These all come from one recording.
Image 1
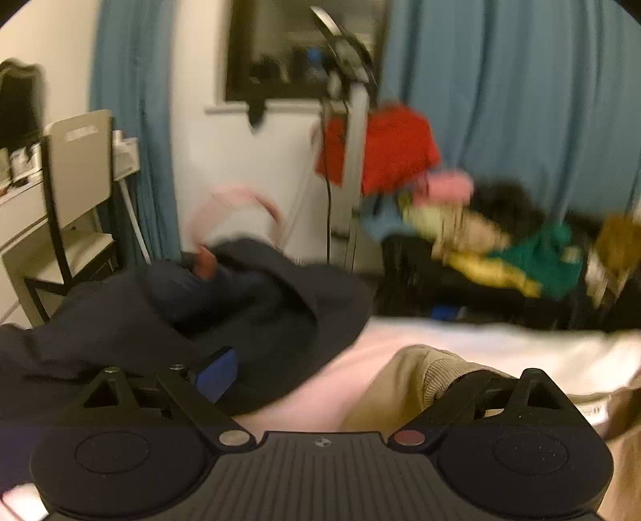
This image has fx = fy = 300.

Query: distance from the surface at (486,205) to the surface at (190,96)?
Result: Around 128.0 cm.
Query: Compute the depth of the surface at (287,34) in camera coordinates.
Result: Estimated at 96.0 cm.
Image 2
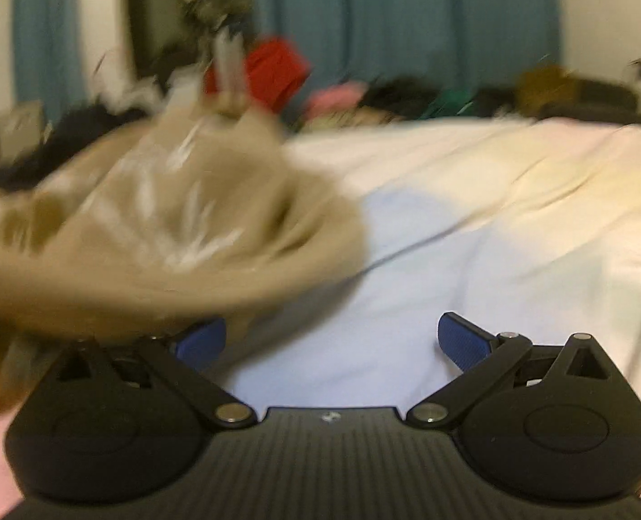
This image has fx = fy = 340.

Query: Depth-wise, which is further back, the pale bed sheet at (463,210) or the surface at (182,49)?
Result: The surface at (182,49) is deeper.
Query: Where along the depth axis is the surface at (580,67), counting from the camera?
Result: Maybe 116.0 cm.
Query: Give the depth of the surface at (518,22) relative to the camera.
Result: Its depth is about 115.1 cm.
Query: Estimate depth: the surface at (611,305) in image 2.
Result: Somewhere near 16.3 cm.
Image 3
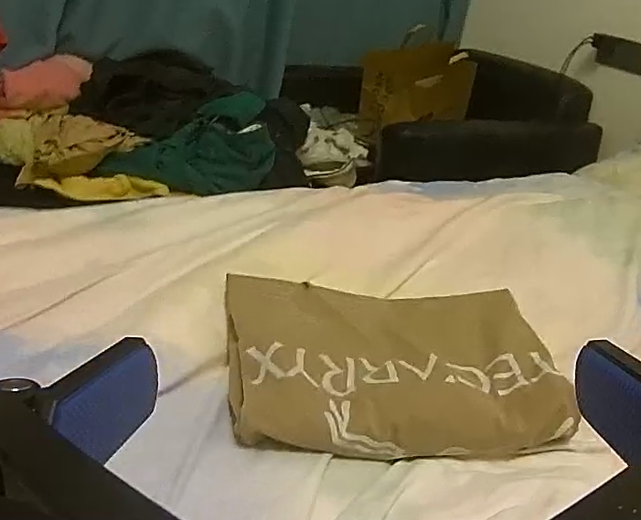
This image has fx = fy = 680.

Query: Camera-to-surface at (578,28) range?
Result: Looks like 177.8 cm.
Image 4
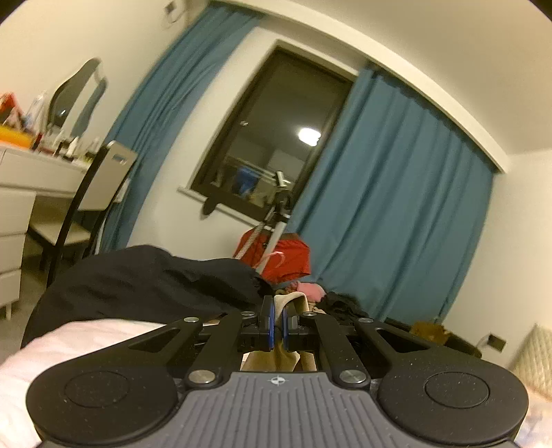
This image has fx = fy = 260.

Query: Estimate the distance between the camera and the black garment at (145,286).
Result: About 40.9 cm.
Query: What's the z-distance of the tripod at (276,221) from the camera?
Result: The tripod at (276,221) sits about 116.4 cm away.
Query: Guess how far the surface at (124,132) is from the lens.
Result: The depth is 145.3 cm.
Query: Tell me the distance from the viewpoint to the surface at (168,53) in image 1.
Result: I'd estimate 91.6 cm.
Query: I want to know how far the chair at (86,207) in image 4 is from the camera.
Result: That's 93.9 cm.
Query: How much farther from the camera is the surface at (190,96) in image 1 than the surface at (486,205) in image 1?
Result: 21.8 cm more distance.
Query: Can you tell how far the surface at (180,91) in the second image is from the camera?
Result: It's roughly 134.8 cm from the lens.
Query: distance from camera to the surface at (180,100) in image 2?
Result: It's roughly 136.3 cm from the lens.
